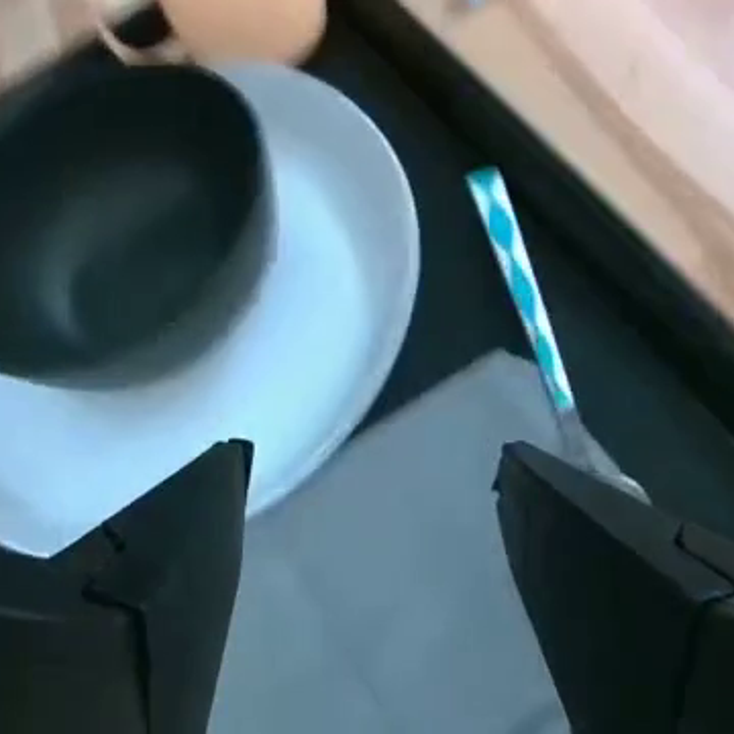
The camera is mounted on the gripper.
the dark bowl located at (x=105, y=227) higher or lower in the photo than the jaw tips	higher
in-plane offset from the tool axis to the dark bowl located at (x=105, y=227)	115 mm left, 6 mm up
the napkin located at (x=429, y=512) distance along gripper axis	119 mm
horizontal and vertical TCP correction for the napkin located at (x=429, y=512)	29 mm right, 85 mm down
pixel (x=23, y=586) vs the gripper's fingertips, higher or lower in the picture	lower
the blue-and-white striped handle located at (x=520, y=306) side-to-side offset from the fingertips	70 mm right
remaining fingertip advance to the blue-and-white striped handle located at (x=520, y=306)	167 mm
